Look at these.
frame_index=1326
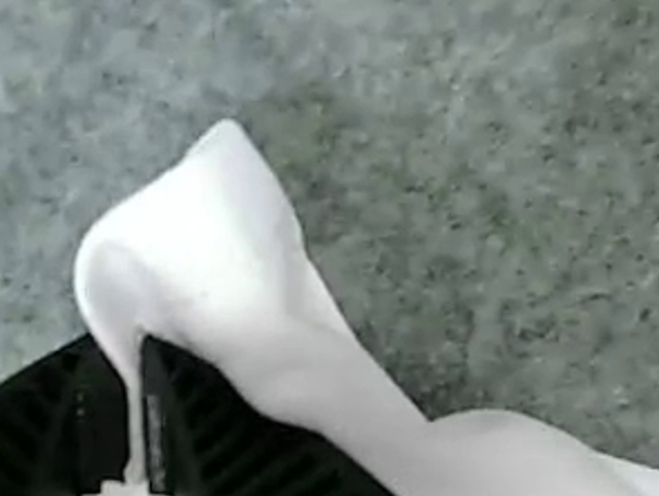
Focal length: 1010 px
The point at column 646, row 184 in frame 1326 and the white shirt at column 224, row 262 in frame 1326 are 2.1 inches apart.
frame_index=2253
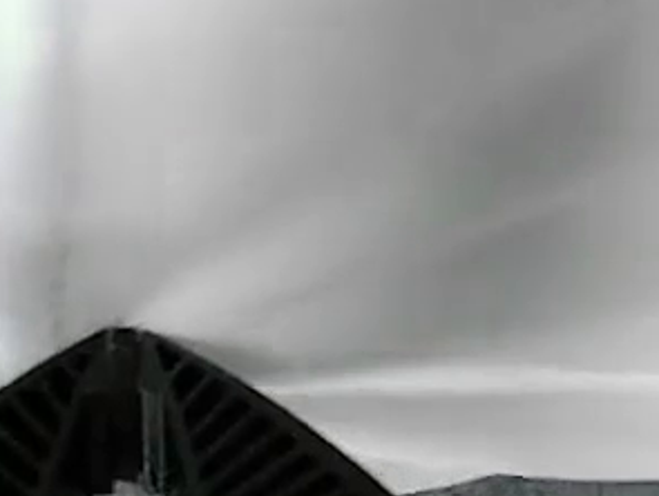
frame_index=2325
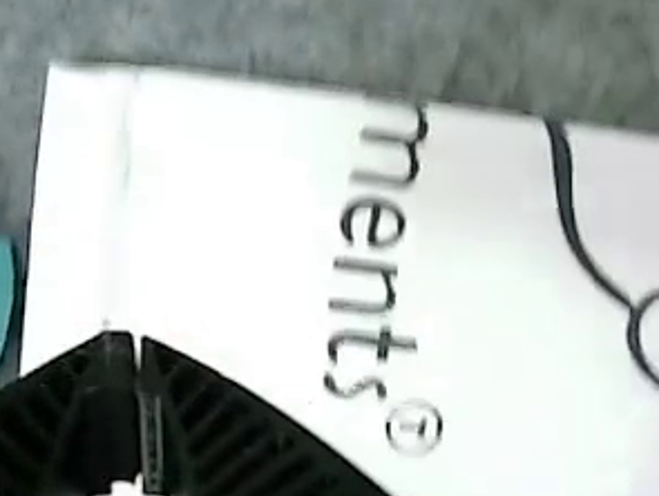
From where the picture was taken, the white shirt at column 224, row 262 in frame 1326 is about 4.7 inches away.
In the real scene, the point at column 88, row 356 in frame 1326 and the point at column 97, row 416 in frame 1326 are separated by 0.3 inches, point to point.
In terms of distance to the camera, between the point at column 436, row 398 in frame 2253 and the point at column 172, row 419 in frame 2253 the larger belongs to the point at column 436, row 398 in frame 2253.
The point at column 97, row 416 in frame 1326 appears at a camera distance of 4.6 inches.
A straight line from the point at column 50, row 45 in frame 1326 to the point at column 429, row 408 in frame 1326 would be 2.6 inches long.
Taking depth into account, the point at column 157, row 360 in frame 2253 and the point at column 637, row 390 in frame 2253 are 2.6 inches apart.
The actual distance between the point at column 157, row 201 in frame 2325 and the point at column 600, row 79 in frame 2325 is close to 3.6 inches.
